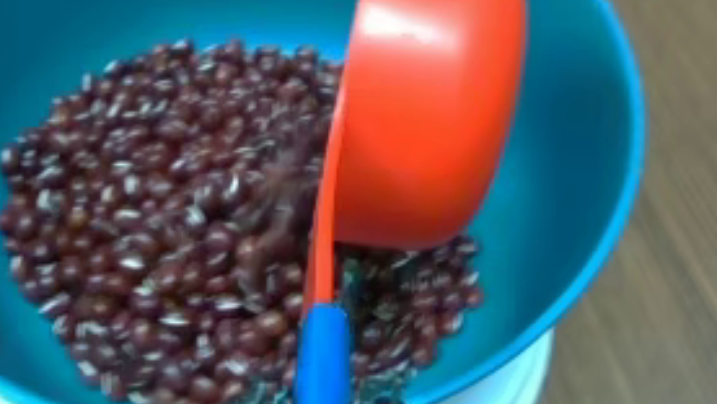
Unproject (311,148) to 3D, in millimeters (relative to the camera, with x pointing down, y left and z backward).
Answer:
(-15, 13, -228)

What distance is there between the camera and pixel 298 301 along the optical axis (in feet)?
0.662

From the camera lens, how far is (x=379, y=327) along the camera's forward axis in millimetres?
206

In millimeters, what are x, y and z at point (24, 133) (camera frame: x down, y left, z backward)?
(-19, 90, -224)

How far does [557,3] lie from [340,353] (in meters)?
0.143

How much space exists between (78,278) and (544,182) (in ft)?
0.382

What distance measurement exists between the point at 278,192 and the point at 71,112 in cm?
6.5

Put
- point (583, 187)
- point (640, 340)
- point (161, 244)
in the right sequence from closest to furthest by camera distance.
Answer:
point (583, 187), point (161, 244), point (640, 340)

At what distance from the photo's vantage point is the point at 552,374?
0.841 feet

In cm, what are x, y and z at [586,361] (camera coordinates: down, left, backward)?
(4.7, -6.8, -25.9)

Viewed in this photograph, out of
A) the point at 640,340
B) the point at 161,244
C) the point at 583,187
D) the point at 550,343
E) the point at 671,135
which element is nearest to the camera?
the point at 583,187

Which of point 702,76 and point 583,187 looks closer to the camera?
point 583,187

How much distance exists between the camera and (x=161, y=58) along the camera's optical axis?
24.9 cm

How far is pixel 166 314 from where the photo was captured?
0.651 ft

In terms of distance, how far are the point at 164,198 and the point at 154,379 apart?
0.045 m

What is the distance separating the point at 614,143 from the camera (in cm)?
17.7

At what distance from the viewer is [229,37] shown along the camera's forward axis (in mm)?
259

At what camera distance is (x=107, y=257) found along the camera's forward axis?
0.207 m

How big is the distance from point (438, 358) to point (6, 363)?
97 millimetres

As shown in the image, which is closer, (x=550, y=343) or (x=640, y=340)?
(x=550, y=343)

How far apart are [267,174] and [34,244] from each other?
0.198ft

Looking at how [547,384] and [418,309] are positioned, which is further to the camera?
[547,384]

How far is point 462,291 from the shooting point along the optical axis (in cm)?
21.5
